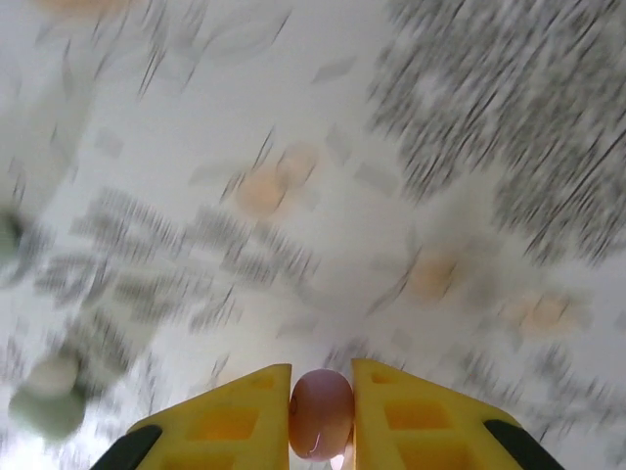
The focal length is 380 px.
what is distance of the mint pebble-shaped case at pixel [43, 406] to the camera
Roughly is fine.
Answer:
Close to 11 centimetres.
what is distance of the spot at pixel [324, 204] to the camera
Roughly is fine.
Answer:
About 10 centimetres.
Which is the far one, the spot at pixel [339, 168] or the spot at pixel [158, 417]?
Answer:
The more distant is the spot at pixel [339, 168].
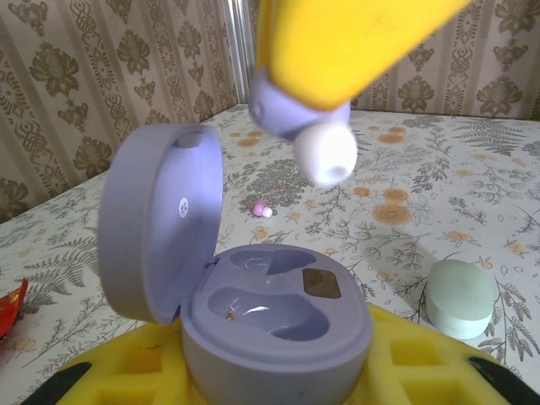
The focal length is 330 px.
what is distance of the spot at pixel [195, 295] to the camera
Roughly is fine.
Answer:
Close to 7 centimetres.
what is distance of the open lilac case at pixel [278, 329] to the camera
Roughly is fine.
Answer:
About 7 centimetres.
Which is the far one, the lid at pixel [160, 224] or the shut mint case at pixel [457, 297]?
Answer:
The more distant is the shut mint case.
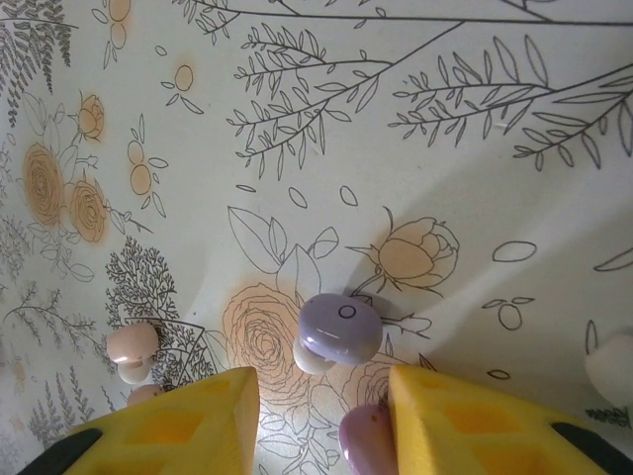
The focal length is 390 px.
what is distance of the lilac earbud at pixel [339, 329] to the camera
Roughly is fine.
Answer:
Close to 9 centimetres.
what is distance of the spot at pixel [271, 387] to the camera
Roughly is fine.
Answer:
About 12 centimetres.
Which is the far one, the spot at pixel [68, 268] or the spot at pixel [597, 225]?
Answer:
The more distant is the spot at pixel [68, 268].
